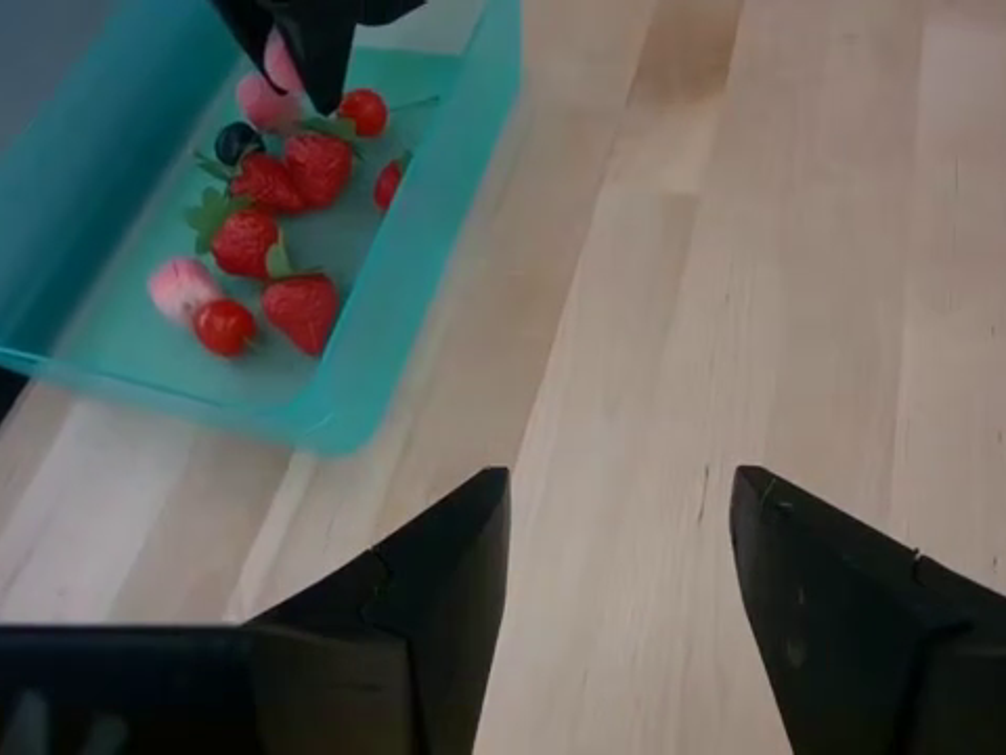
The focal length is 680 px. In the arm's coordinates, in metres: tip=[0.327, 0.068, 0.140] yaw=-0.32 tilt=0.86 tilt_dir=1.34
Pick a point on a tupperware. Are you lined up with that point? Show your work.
Tupperware: at (359, 389)
Spot straight below the gripper: (641, 637)
Gap right in the picture ≈ -0.101 m
Gap up in the picture ≈ 0.089 m
Picture right, in the arm's axes = (cos(yaw), sin(yaw)) = (cos(-0.32), sin(-0.32)) = (0.949, -0.315)
Picture up, in the arm's axes = (-sin(yaw), cos(yaw)) = (0.315, 0.949)
Move = gap right × picture right + gap up × picture up = -0.101 × (0.949, -0.315) + 0.089 × (0.315, 0.949) = (-0.068, 0.116) m
New position = tip + move = (0.327, 0.068) + (-0.068, 0.116) = (0.259, 0.184) m
Distance to move = √((-0.068)² + 0.116²) = 0.134 m
Lined up (within 0.02 m)? 0.134 ≥ 0.02, so no
